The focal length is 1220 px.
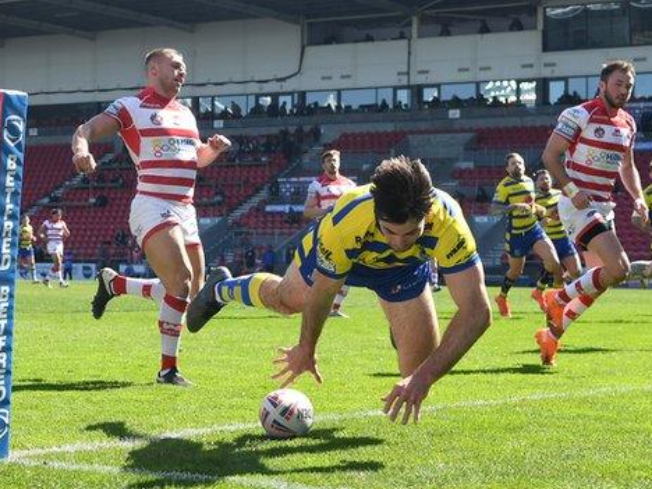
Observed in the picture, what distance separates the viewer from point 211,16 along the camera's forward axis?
162 ft

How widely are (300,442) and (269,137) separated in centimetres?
4438

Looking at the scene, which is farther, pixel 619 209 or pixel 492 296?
pixel 619 209

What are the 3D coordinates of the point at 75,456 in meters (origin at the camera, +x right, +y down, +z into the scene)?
(-1.13, 0.96, 5.56)

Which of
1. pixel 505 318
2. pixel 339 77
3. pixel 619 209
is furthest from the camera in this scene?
pixel 339 77

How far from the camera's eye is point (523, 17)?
45470mm

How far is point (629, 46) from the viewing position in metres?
42.9

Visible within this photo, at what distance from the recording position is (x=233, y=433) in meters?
6.32

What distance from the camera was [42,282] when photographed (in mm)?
38478

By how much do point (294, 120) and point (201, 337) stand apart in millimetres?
36426

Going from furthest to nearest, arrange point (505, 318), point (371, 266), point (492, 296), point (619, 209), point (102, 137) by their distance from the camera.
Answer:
point (619, 209) → point (492, 296) → point (505, 318) → point (102, 137) → point (371, 266)

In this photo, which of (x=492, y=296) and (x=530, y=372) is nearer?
(x=530, y=372)

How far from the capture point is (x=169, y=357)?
29.1 feet

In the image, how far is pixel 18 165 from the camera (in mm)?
5194

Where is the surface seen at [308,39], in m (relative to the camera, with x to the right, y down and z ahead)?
(-0.70, -8.29, 49.32)

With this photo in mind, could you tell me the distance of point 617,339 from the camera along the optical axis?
14.0 m

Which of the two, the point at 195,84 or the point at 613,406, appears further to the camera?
the point at 195,84

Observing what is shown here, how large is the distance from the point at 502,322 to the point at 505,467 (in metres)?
12.1

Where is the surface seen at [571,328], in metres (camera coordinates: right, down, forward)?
(3.28, 1.12, 16.18)

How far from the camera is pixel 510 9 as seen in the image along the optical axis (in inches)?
1800

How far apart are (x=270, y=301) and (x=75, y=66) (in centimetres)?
4852

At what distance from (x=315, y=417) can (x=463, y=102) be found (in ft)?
132

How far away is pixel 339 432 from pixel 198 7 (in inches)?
1689
